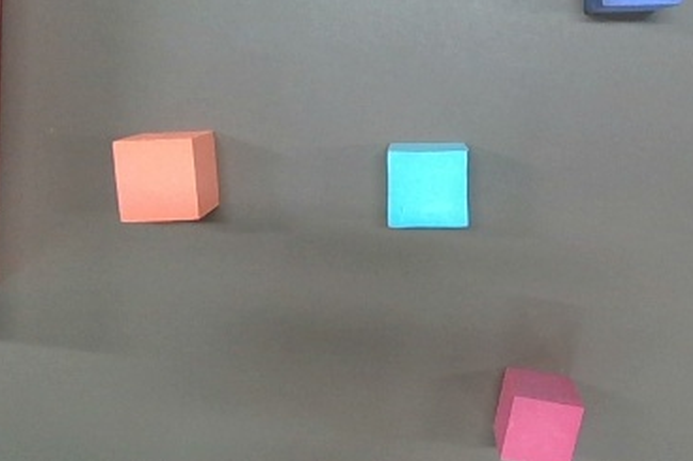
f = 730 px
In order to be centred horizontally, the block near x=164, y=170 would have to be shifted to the right.
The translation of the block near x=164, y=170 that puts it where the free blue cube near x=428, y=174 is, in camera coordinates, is 197 millimeters to the right, 3 millimeters down and 9 millimeters forward.
